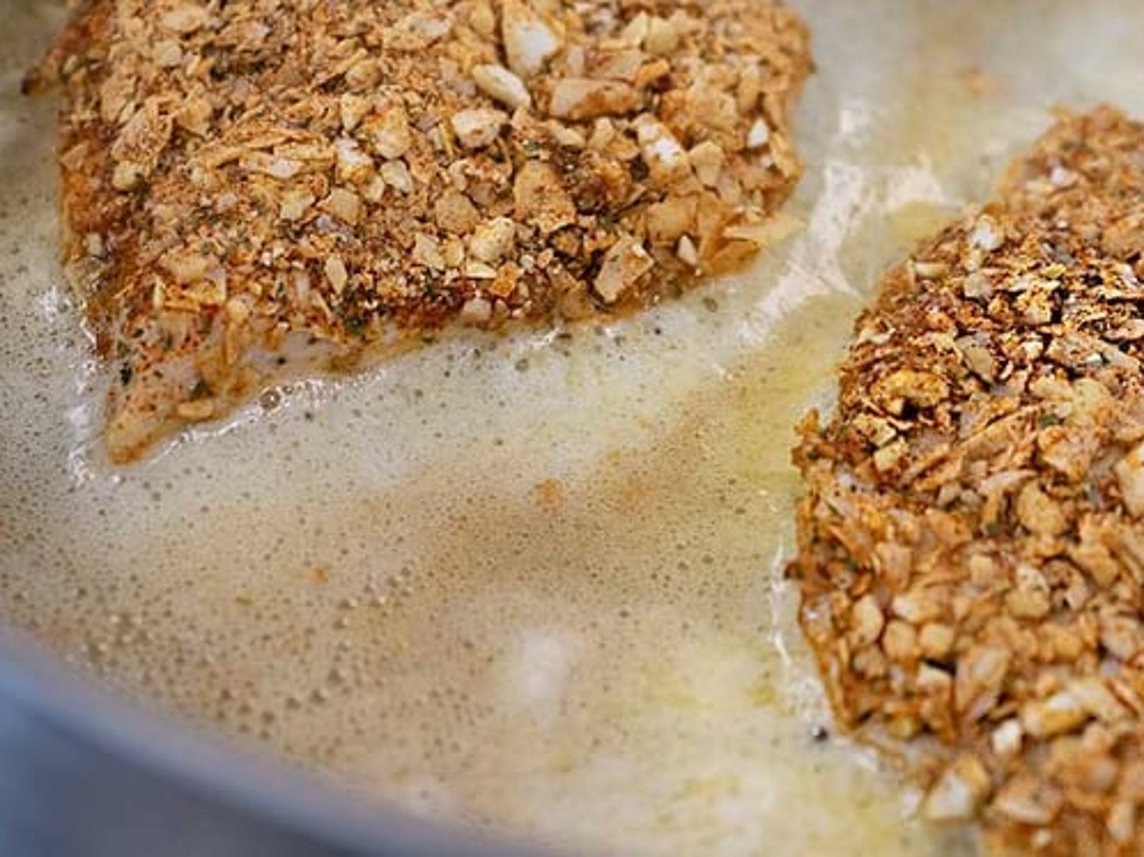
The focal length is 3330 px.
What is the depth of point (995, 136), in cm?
53.1
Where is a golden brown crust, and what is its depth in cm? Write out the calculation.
Pixel: (389, 111)
Edge pixels: (65, 145), (809, 63)
Size in the image = sqrt((809 - 65)^2 + (145 - 63)^2) = 749 px
Actual size ≈ 11.0 cm
Depth = focal length * actual size / size in the image = 3330 * 11.0 / 749 = 48.9 cm
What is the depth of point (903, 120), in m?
0.53
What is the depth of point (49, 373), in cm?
47.8
